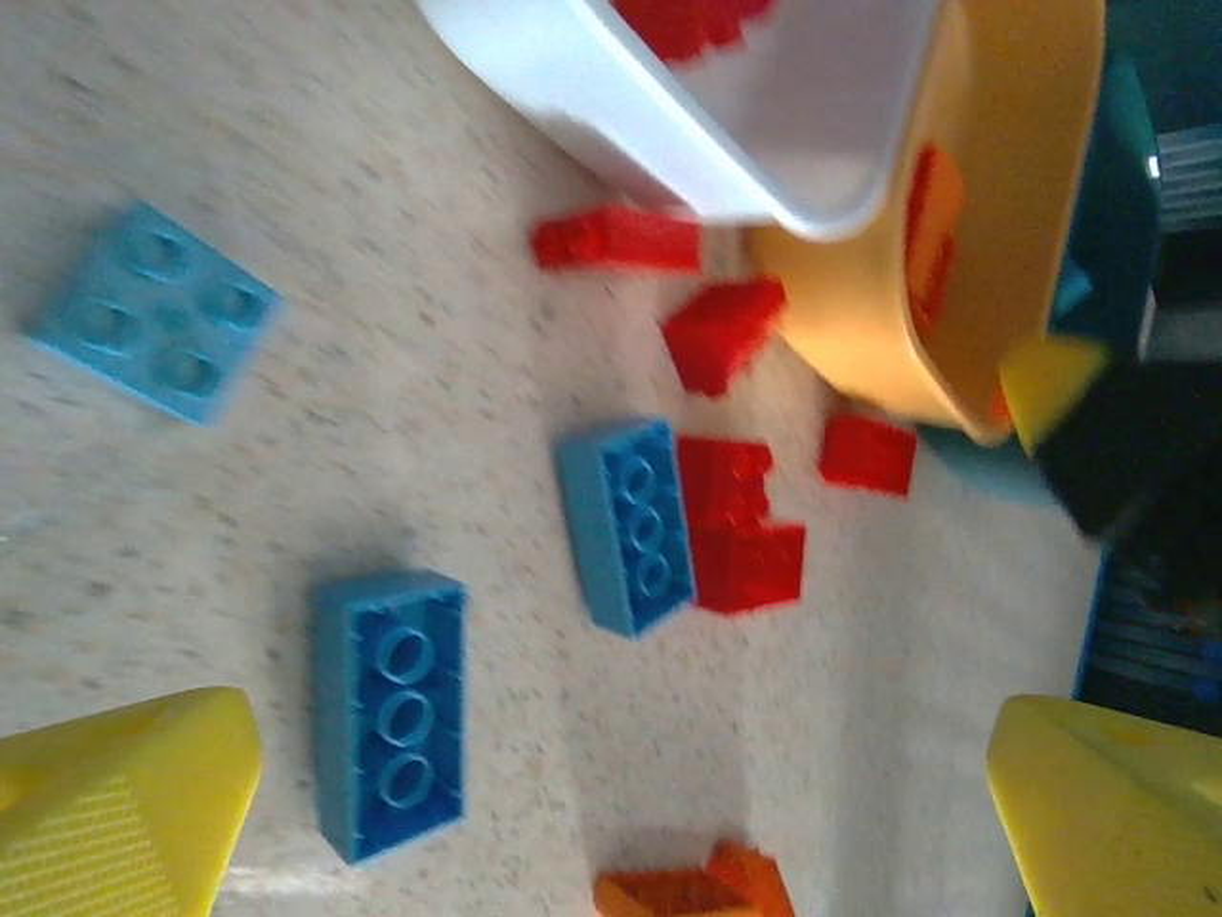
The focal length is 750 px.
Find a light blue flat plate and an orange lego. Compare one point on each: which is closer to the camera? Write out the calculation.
Light blue flat plate: pixel (157, 310), depth ≈ 13.7 cm
Orange lego: pixel (688, 889), depth ≈ 28.1 cm
Compare the depths: 13.7 < 28.1
Closer to the camera: light blue flat plate
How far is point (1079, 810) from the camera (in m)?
0.076
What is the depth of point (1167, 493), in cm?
20.2
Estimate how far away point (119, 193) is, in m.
0.148
